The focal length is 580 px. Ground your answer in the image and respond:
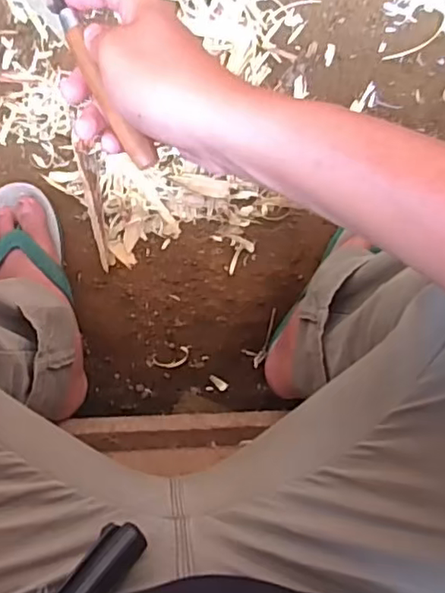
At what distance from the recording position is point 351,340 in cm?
52.1

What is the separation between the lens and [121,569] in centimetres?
37.7

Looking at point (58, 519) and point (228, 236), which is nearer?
point (58, 519)

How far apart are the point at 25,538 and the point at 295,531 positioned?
0.168m

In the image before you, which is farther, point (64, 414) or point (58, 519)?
point (64, 414)

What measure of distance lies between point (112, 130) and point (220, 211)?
0.317 meters

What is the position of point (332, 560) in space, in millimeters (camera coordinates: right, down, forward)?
(69, 165, 380)

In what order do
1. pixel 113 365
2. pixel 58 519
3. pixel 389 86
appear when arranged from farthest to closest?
pixel 113 365 → pixel 389 86 → pixel 58 519

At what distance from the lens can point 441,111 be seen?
63.9 centimetres

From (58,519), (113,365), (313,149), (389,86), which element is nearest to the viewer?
(313,149)

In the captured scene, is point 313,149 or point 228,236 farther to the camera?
point 228,236

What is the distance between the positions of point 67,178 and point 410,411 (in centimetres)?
46.1

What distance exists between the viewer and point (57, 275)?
0.639 m

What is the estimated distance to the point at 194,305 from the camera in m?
0.686

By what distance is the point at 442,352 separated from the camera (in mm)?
348

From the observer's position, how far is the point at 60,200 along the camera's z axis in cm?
65.9

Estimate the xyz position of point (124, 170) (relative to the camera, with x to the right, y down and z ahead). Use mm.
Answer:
(-111, -142, 643)

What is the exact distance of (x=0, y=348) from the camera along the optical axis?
49.3 cm

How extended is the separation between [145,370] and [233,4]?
43.0 cm

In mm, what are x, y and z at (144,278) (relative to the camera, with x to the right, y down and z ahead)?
(-91, -21, 679)

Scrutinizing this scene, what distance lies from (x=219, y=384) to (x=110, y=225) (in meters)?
0.238

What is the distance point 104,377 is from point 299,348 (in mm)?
251

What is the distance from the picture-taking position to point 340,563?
377 millimetres
